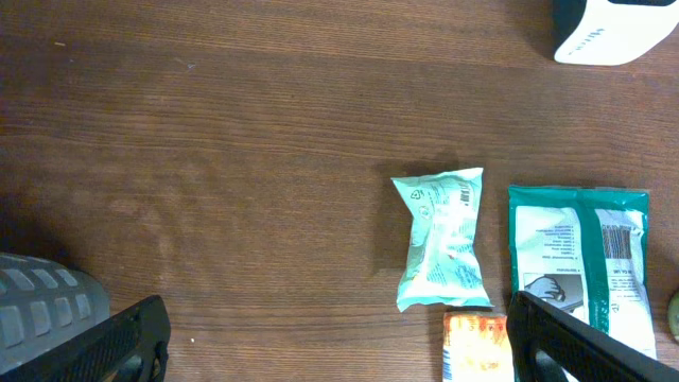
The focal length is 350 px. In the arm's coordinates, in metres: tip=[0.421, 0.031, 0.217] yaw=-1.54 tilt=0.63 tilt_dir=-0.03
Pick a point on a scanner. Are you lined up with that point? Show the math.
Scanner: at (614, 30)
Going straight down, the gripper lands at: (326, 269)
Offset right in the picture ~ 0.258 m
Offset up in the picture ~ 0.219 m
Picture right, in the arm's axes = (cos(yaw), sin(yaw)) = (cos(-1.54), sin(-1.54)) = (0.031, -1.000)
Picture up, in the arm's axes = (-sin(yaw), cos(yaw)) = (1.000, 0.031)
Move = offset right * picture right + offset up * picture up = 0.258 * (0.031, -1.000) + 0.219 * (1.000, 0.031) = (0.227, -0.251) m
Target = tip + move = (0.421, 0.031) + (0.227, -0.251) = (0.648, -0.220) m
Length of the move = sqrt(0.227**2 + (-0.251)**2) = 0.338 m
Lined up (within 0.02 m)? 0.338 >= 0.02, so no
